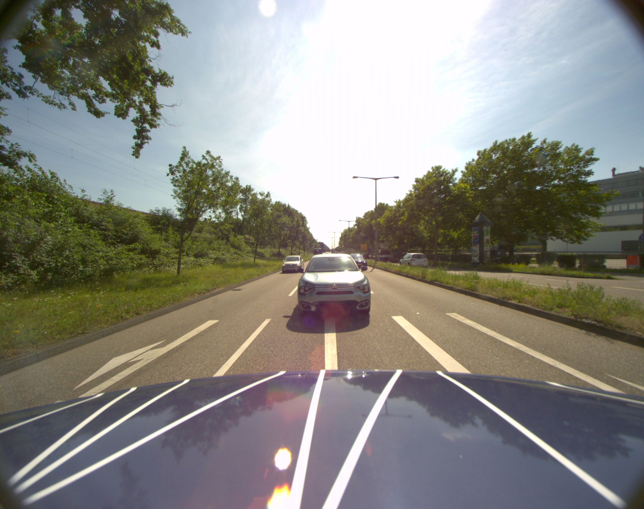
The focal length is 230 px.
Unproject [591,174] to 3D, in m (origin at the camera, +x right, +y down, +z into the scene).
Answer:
(28.62, -8.79, 24.13)

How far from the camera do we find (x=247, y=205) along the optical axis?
41.7 metres

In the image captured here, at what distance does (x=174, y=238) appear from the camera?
809 inches

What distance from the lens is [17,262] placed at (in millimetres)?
8259

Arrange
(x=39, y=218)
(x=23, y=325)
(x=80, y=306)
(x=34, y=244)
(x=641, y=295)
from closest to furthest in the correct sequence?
(x=23, y=325) < (x=80, y=306) < (x=641, y=295) < (x=34, y=244) < (x=39, y=218)

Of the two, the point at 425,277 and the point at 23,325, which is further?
the point at 425,277

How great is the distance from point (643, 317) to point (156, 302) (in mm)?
11322

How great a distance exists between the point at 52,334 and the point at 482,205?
1572 inches

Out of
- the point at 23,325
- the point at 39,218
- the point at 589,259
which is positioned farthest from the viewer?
the point at 589,259

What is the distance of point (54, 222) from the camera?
1182 cm

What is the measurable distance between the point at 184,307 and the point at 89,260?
25.8 ft

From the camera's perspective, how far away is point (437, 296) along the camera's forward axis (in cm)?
813

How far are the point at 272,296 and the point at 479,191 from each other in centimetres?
3576

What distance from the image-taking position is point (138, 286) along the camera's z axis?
10173 millimetres

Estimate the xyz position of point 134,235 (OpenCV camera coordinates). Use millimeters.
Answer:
(-13244, -1510, 15838)

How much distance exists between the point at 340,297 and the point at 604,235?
93261 millimetres

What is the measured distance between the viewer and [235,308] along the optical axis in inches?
288

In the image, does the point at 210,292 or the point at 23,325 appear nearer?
the point at 23,325

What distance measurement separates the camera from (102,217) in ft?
48.4

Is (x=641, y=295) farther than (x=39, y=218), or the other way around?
(x=39, y=218)

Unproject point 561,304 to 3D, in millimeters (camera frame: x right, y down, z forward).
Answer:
(5496, 1101, 5218)

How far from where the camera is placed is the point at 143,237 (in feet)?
53.2

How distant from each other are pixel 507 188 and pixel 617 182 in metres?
89.3
